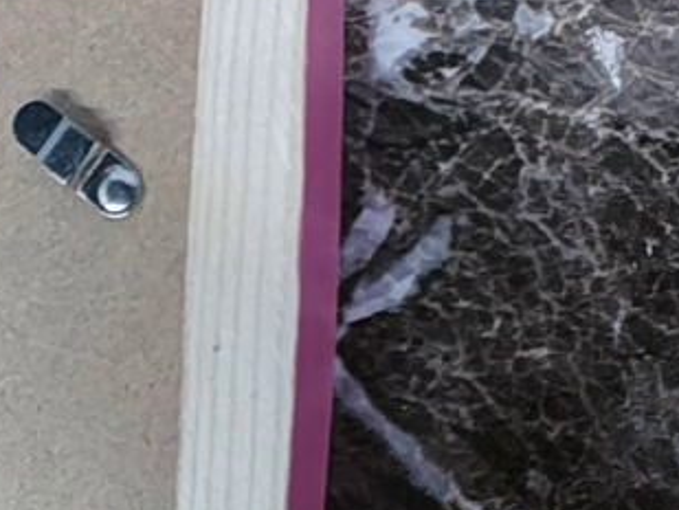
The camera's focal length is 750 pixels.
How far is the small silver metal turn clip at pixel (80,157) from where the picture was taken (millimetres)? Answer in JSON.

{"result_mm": 106}

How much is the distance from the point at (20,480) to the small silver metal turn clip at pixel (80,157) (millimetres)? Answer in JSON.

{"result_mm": 51}

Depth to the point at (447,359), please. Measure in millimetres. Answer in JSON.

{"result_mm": 101}

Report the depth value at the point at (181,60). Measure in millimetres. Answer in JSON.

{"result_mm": 108}

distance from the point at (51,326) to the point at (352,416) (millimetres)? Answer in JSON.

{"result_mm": 47}

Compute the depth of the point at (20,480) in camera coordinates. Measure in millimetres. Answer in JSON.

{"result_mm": 105}

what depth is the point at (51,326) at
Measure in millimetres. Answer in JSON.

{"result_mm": 107}

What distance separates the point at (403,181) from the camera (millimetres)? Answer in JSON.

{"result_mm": 105}

